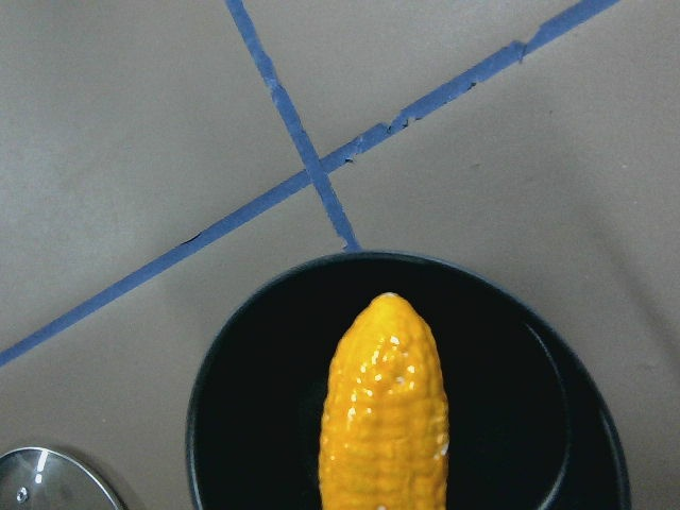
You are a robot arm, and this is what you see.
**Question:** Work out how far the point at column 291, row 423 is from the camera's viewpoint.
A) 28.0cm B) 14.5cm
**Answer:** A

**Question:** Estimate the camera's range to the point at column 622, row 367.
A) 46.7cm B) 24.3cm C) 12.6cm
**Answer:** B

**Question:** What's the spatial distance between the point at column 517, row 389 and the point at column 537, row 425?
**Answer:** 2.0cm

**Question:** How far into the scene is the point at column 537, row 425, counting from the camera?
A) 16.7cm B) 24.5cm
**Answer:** B

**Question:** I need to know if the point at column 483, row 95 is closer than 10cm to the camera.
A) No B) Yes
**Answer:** A

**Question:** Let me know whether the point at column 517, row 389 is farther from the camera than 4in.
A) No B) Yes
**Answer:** B

